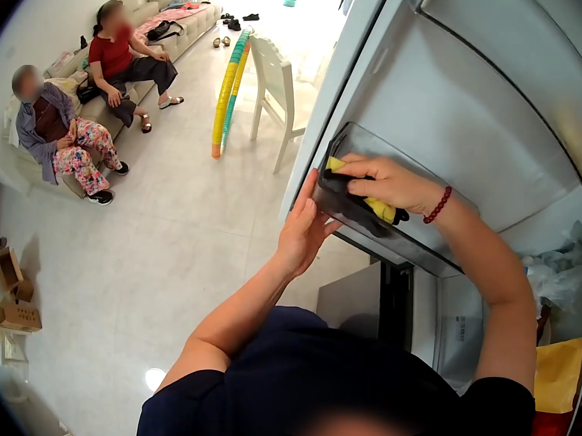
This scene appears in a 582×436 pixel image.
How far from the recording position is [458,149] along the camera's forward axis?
0.28 meters

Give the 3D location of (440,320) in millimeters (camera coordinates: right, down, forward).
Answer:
(420, 299, 532)

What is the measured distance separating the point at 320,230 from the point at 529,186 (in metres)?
0.38

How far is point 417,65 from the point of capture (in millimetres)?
219

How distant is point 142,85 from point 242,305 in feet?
7.61

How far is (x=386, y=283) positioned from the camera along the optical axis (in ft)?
2.26

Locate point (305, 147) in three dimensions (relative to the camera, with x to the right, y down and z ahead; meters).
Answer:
(0.021, -0.109, 0.356)

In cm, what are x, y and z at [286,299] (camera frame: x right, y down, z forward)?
(-3.1, 47.3, 131.7)

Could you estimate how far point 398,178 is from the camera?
0.871 feet

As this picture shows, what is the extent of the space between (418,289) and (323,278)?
932 mm

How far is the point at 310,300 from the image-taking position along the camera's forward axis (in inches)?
54.11

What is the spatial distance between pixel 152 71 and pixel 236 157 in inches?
44.52

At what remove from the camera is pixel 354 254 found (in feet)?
4.82

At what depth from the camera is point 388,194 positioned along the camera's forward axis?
0.27m

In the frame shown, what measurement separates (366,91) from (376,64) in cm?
7.2

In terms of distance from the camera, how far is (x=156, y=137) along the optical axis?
5.508ft

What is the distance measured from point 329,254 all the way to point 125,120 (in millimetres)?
1876

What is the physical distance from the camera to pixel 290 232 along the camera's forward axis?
34.2cm
